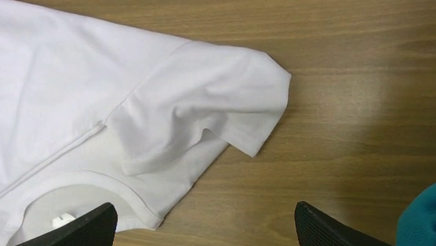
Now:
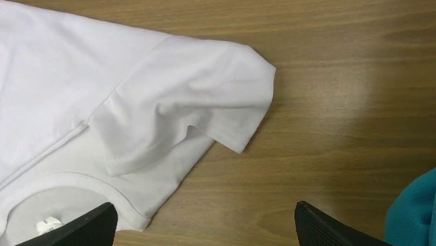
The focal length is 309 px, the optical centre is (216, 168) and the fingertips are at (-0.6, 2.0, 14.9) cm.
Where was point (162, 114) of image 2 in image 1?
[178, 117]
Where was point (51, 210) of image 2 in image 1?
[67, 207]
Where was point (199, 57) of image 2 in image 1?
[216, 62]
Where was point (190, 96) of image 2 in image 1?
[207, 100]
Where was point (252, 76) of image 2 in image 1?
[267, 82]
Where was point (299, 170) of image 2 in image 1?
[311, 174]
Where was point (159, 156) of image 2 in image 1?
[174, 158]
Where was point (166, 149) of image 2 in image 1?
[181, 151]
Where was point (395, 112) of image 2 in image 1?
[408, 120]
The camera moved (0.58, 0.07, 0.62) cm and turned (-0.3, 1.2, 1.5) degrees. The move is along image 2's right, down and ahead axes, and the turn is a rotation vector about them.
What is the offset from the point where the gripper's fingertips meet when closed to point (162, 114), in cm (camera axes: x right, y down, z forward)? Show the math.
In image 1: (178, 117)
Lens distortion: small
Corrected for the turn = (178, 117) rotated by (0.3, -1.2, -1.5) degrees = (170, 116)
Parallax in x = 170 - 162 = 8 px, too small to triangulate
Depth ≈ 23.6 cm
Right of the camera = (x - centre x) · depth / focal length = (162 - 216) · 23.6 / 309 = -4.1 cm
Down from the camera = (y - centre y) · depth / focal length = (114 - 168) · 23.6 / 309 = -4.1 cm
From the fingertips = (right, down, depth) - fingertips = (-4.1, -4.1, 23.6) - (-0.6, 2.0, 14.9) = (-3.5, -6.1, 8.7) cm
Between the fingers? no
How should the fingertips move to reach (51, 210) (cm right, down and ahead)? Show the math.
In image 1: (67, 207)
Lens distortion: small
Corrected for the turn = (67, 207) rotated by (0.3, -1.2, -1.5) degrees = (60, 210)
Parallax in x = 60 - 51 = 9 px, too small to triangulate
Depth ≈ 30.6 cm
Right of the camera ≈ -16.5 cm
Down from the camera ≈ 4.2 cm
From the fingertips = (right, down, depth) - fingertips = (-16.5, 4.2, 30.6) - (-0.6, 2.0, 14.9) = (-15.9, 2.2, 15.7) cm
Between the fingers? no
